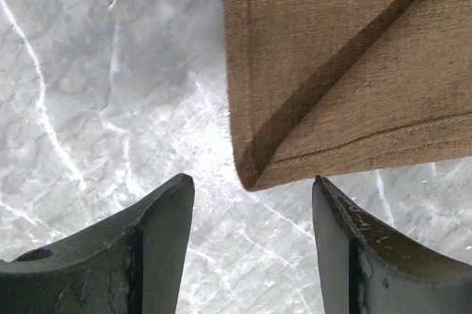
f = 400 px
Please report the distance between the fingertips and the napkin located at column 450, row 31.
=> The gap is 10.4cm.
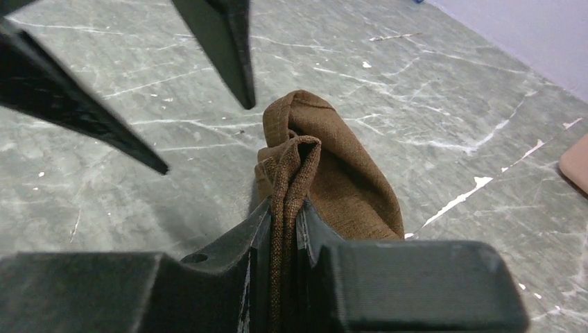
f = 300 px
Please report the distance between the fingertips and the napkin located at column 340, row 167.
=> The gap is 6.9cm.
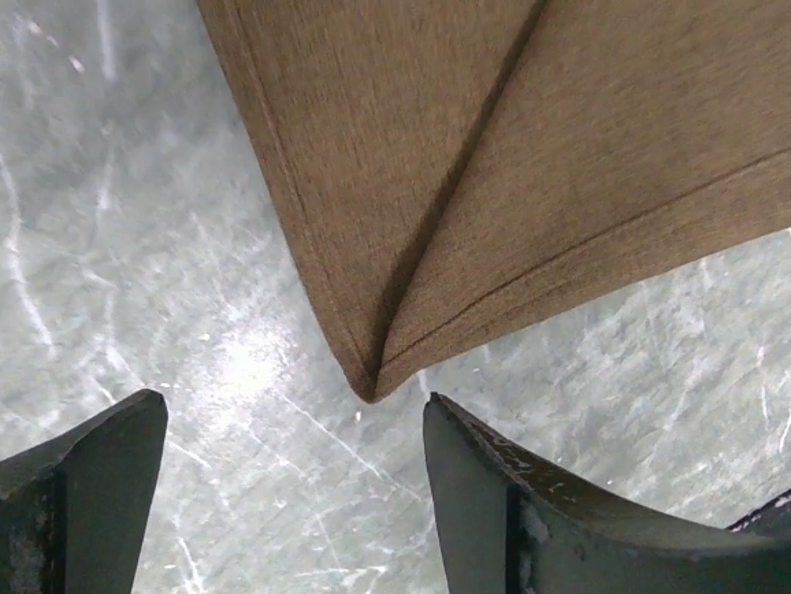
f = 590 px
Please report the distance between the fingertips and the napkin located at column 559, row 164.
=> The gap is 14.3cm.
